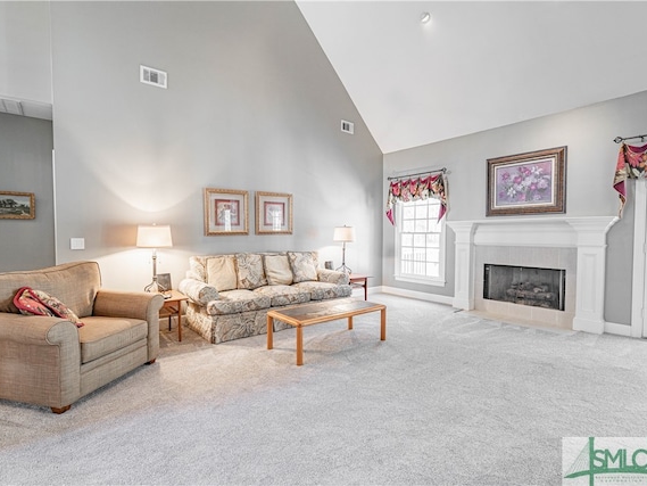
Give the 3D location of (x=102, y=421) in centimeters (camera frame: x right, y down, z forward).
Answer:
(-145, 117, 224)

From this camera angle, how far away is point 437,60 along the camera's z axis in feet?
16.1

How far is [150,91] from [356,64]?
128 inches

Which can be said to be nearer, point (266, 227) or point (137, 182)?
point (137, 182)

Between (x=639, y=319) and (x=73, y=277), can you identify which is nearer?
(x=73, y=277)

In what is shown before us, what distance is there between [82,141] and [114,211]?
2.73ft

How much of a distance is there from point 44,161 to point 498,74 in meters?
6.15

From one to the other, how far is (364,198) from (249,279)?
9.93ft

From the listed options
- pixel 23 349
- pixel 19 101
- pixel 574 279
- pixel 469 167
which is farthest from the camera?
pixel 469 167

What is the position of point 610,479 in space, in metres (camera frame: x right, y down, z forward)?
(1.47, 1.22, 1.82)

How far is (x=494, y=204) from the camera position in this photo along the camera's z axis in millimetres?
5309

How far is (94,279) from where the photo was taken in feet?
10.9

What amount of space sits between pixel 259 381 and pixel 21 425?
5.17ft

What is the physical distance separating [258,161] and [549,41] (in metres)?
3.97

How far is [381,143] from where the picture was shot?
6.83m

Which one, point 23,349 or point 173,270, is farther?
point 173,270

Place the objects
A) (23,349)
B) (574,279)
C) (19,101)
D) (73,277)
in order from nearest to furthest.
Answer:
(23,349)
(73,277)
(19,101)
(574,279)

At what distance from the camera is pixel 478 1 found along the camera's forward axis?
4.07 metres

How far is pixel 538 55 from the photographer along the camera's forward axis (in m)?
4.23

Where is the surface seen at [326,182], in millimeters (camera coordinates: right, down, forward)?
(57, -1081, 6207)

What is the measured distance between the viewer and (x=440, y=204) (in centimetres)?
603

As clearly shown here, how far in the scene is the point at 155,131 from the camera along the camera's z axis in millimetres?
4350

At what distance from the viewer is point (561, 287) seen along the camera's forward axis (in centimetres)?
467
